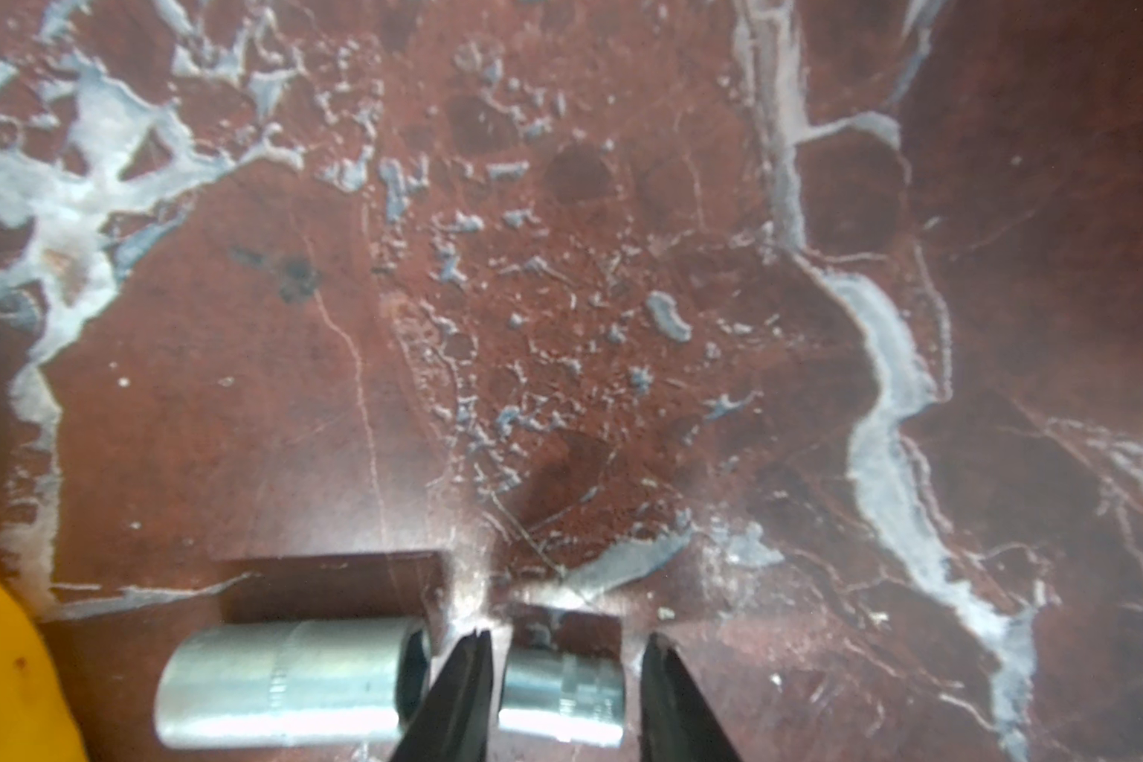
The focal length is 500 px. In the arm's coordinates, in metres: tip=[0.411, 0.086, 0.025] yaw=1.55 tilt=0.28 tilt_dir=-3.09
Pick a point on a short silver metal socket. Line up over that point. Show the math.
Short silver metal socket: pixel (560, 696)
Where the gripper would land: (563, 660)
Offset right in the picture: about 0.000 m
Offset up in the picture: about -0.004 m
Picture right, in the arm's axes = (cos(yaw), sin(yaw)) = (cos(1.55), sin(1.55)) = (0.021, 1.000)
Picture up, in the arm's axes = (-sin(yaw), cos(yaw)) = (-1.000, 0.021)
Move = offset right * picture right + offset up * picture up = 0.000 * (0.021, 1.000) + (-0.004) * (-1.000, 0.021) = (0.004, 0.000) m
Target = tip + move = (0.411, 0.086) + (0.004, 0.000) = (0.415, 0.086) m
Length of the move = sqrt(0.004^2 + 0.000^2) = 0.004 m
Lined up to begin with (within 0.02 m)? 0.004 < 0.02, so yes
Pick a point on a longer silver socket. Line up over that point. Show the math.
Longer silver socket: pixel (283, 689)
Where the gripper would land: (563, 660)
Offset right in the picture: about -0.051 m
Offset up in the picture: about -0.003 m
Picture right, in the arm's axes = (cos(yaw), sin(yaw)) = (cos(1.55), sin(1.55)) = (0.021, 1.000)
Picture up, in the arm's axes = (-sin(yaw), cos(yaw)) = (-1.000, 0.021)
Move = offset right * picture right + offset up * picture up = -0.051 * (0.021, 1.000) + (-0.003) * (-1.000, 0.021) = (0.002, -0.051) m
Target = tip + move = (0.411, 0.086) + (0.002, -0.051) = (0.413, 0.035) m
Length of the move = sqrt(0.002^2 + (-0.051)^2) = 0.051 m
Lined up to begin with (within 0.02 m)? 0.051 >= 0.02, so no
